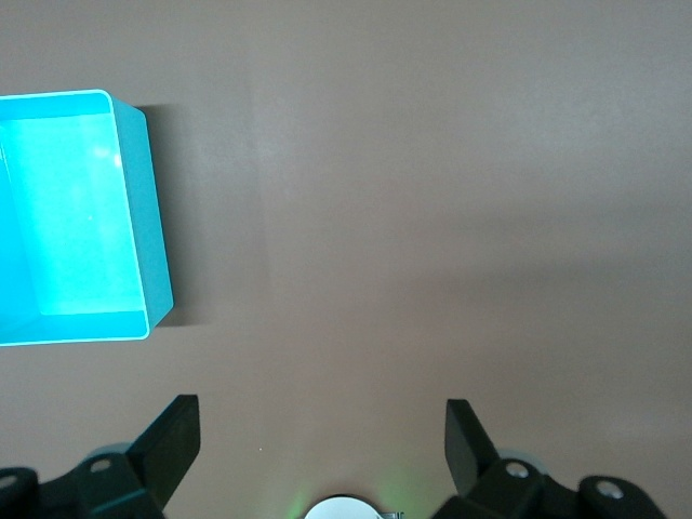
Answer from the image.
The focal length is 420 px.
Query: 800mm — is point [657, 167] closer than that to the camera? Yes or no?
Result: Yes.
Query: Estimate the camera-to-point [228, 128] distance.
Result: Approx. 603mm.
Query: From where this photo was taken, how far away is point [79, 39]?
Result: Approx. 581mm.
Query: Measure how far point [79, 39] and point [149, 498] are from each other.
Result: Approx. 700mm.
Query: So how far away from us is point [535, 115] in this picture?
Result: Approx. 589mm.
